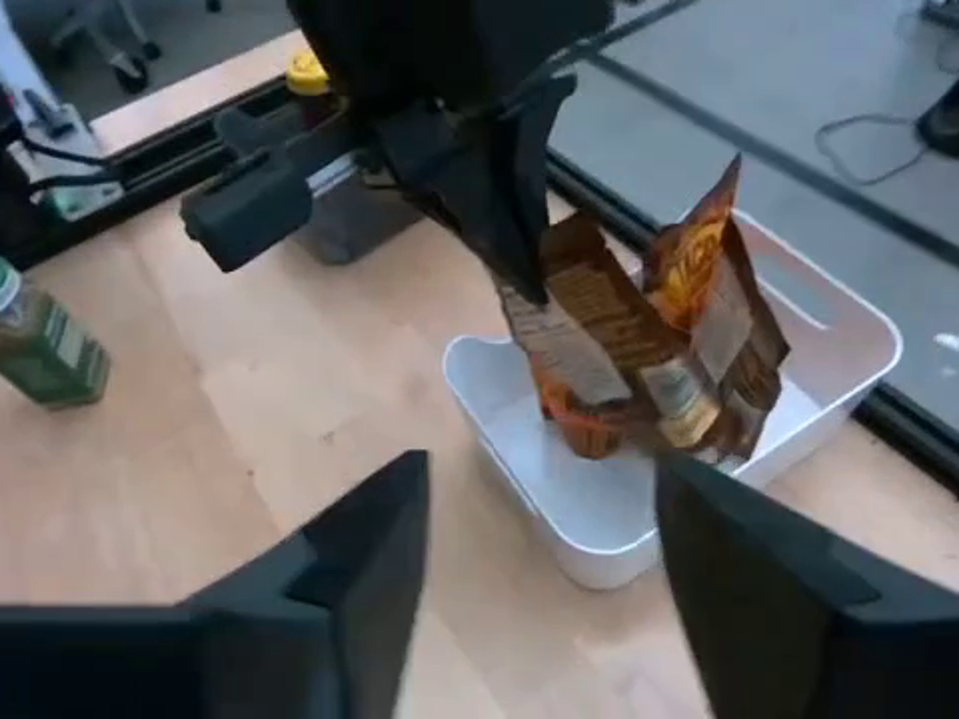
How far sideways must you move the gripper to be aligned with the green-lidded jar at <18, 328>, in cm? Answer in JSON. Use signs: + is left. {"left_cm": 28.7}
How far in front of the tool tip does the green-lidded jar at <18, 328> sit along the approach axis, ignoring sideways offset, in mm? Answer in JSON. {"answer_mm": 269}
